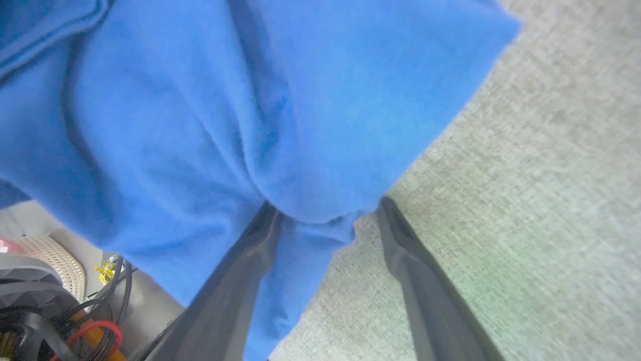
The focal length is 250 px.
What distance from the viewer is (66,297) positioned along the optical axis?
0.794 ft

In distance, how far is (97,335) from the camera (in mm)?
244

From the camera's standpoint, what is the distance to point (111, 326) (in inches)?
9.68

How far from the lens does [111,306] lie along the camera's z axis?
0.27m
